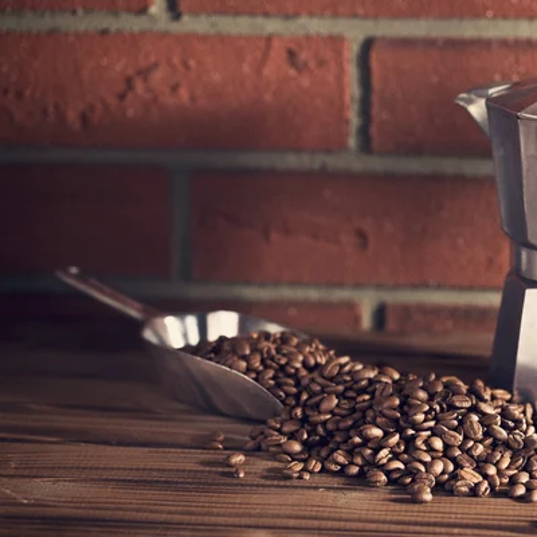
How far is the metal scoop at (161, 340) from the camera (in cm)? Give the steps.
Endpoints: (60, 268), (282, 330)
True size ~ 12.1 cm
Size in pixels = sqrt((282 - 60)**2 + (330 - 268)**2) = 230 px
Focal length ~ 1650 px
Distance = focal length * true size / size in pixels = 1650 * 12.1 / 230 = 86.8 cm
